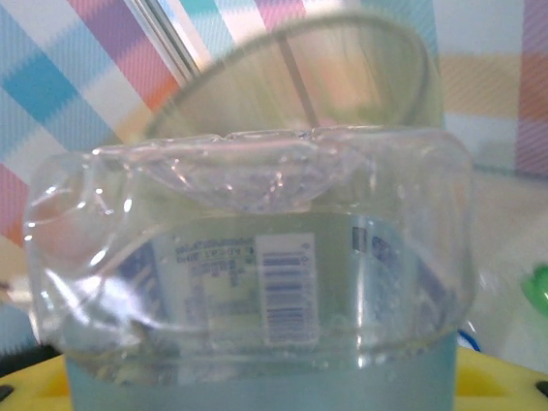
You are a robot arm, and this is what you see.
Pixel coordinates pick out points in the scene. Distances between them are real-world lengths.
Tell me the distance between the spot at pixel (48,114) and the spot at pixel (226,118). Use a full sentence.
The actual distance between the spot at pixel (48,114) and the spot at pixel (226,118) is close to 38.8cm.
Of the two, the spot at pixel (226,118) and the spot at pixel (153,71), which is closest to the camera? Use a full sentence.
Between the spot at pixel (226,118) and the spot at pixel (153,71), the one closer to the camera is the spot at pixel (226,118).
how much deeper in the frame is the spot at pixel (44,46) than the spot at pixel (540,213)
Use a full sentence.
The distance from the camera to the spot at pixel (44,46) exceeds that to the spot at pixel (540,213) by 14.4cm.
What distance separates the spot at pixel (39,13) from the camera? Use a full sentence.
The spot at pixel (39,13) lies at roughly 59.1cm from the camera.
How much distance lies between the spot at pixel (518,258) and the spot at pixel (44,46), point to point? Use a full sentence.
The straight-line distance between the spot at pixel (518,258) and the spot at pixel (44,46) is 74.9cm.
From the spot at pixel (153,71), how far is the spot at pixel (39,13)? Use a full sentence.
The real-world distance between the spot at pixel (153,71) and the spot at pixel (39,13) is approximately 21.7cm.
